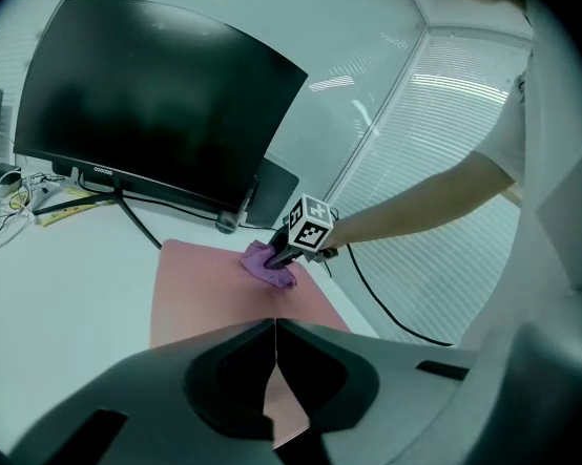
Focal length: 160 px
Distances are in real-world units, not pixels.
[request] Can you measure point 313,222 to point 178,205? Round it. Use a full sentence.
[reply] Going straight from point 313,222 to point 178,205 covers 17 in.
[request] Can you measure point 149,301 to point 243,131? Round it. Use a full sentence.
[reply] Going straight from point 149,301 to point 243,131 covers 14 in.
[request] Can you measure point 156,302 to point 272,226? Round it. Use a full sentence.
[reply] Going straight from point 156,302 to point 272,226 covers 20 in.
[request] Give me the range from the camera to point 313,222. Round it. Use a full sentence.
[reply] From the lens, point 313,222 is about 11 in away.
[request] At what distance from the camera does point 272,226 appear? Round it. Use a full sentence.
[reply] Point 272,226 sits 26 in from the camera.
[request] Estimate depth: point 156,302. Round it. Use a full sentence.
[reply] Point 156,302 lies at roughly 7 in from the camera.
